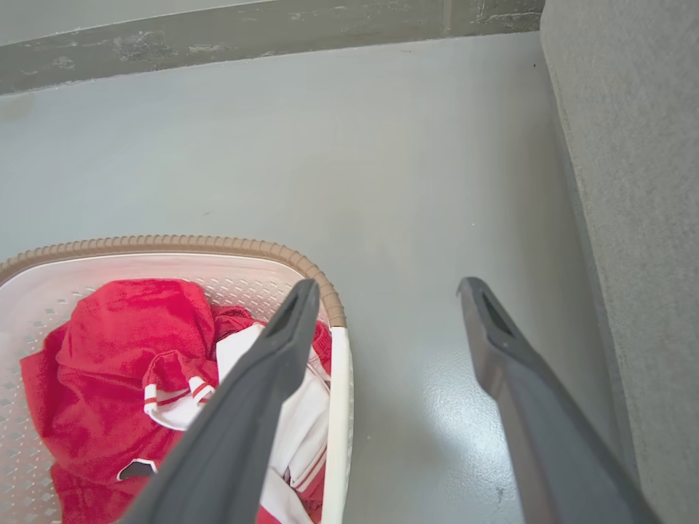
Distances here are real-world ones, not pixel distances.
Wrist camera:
(1) Based on this photo, what's the distance between pixel (116,99) and pixel (574,243)?
Solution: 651 millimetres
(2) Based on this photo, what's the distance between pixel (211,426) and pixel (229,274)?
Solution: 209 millimetres
(3) Based on this photo, what's the distance between pixel (162,308) and pixel (105,168)?
Solution: 338 millimetres
(4) Find the distance between pixel (458,263) and the camera.
Solution: 345 millimetres
(5) Checking: how far is pixel (229,274) from my camera right now?
Solution: 264 millimetres
